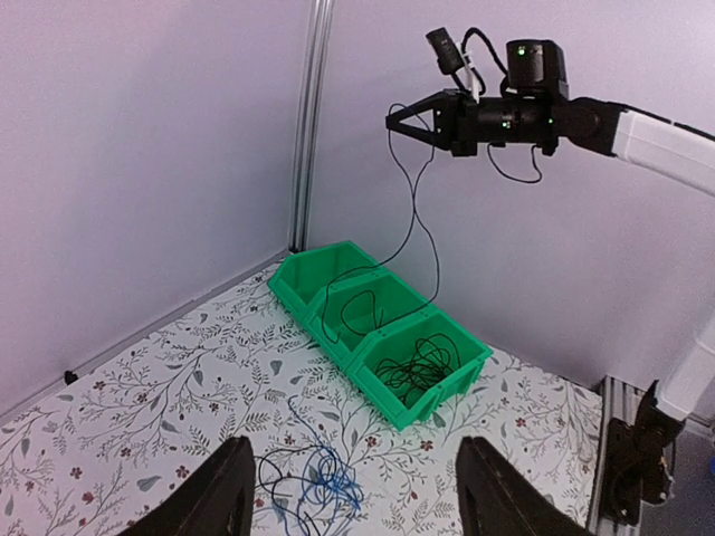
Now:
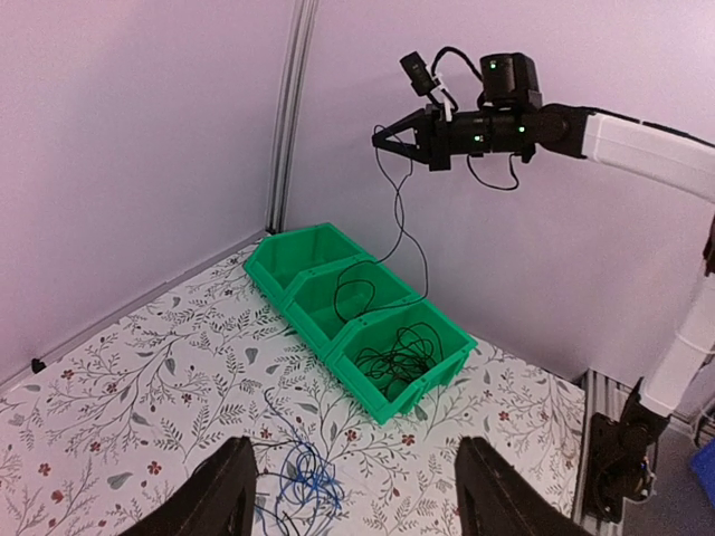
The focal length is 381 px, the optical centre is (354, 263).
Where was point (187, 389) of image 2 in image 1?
[214, 398]
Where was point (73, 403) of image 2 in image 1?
[104, 412]
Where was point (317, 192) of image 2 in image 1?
[337, 212]
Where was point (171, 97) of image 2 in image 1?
[195, 125]
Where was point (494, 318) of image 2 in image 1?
[511, 329]
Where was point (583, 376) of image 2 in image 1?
[601, 383]
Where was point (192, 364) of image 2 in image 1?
[219, 376]
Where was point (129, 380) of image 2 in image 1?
[158, 390]
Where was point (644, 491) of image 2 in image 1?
[662, 494]
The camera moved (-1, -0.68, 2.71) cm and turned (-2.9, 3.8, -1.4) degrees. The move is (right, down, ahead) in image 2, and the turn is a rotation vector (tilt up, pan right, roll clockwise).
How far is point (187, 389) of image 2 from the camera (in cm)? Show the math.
Match in image 1: (214, 398)
Lens distortion: too large to triangulate
Depth: about 44.8 cm
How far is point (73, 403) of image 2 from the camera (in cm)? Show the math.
Match in image 1: (104, 412)
Lens distortion: too large to triangulate
Depth: about 37.4 cm
